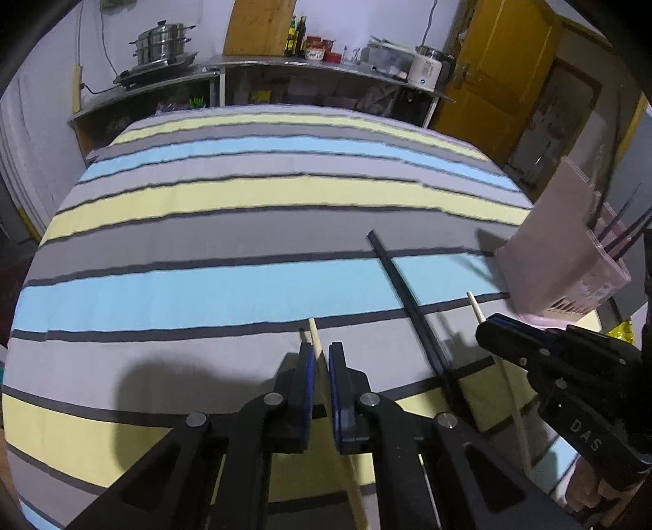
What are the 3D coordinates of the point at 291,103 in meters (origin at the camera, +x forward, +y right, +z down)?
(1.099, -0.169, -0.990)

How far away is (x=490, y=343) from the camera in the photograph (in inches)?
4.89

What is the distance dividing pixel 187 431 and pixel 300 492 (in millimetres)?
79

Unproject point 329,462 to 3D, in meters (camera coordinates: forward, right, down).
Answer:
(0.108, 0.003, 0.093)

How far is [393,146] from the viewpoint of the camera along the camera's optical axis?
321mm

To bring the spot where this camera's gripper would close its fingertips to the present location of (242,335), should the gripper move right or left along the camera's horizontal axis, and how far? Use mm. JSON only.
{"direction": "left", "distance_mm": 46}

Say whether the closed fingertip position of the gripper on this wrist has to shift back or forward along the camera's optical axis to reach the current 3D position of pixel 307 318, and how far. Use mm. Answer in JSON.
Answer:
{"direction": "forward", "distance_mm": 21}

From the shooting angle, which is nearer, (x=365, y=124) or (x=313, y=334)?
(x=313, y=334)

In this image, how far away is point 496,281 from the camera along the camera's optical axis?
0.663 ft

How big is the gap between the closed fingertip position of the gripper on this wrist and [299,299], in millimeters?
40

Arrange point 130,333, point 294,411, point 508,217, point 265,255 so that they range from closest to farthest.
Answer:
1. point 294,411
2. point 130,333
3. point 265,255
4. point 508,217

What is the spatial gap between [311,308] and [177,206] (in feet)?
0.486

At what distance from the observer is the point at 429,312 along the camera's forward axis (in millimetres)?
169

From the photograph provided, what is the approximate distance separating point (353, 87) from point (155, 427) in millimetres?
1576

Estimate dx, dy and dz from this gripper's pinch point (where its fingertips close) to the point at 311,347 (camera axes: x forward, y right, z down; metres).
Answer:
(-0.016, -0.005, -0.006)

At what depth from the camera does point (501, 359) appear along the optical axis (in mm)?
155

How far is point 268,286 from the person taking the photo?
0.159 m

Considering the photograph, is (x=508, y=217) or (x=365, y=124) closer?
(x=508, y=217)

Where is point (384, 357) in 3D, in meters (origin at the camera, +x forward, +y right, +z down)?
(0.146, 0.037, 0.044)

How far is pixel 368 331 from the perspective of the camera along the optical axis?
15.3 centimetres

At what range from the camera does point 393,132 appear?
364 mm

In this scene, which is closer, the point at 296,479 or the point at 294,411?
the point at 294,411

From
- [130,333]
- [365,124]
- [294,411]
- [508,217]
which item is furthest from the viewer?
[365,124]

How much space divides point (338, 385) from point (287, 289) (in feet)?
0.280

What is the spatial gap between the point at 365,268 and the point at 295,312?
2.47 inches

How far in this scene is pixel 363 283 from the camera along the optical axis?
0.173 meters

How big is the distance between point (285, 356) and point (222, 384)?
4.0 cm
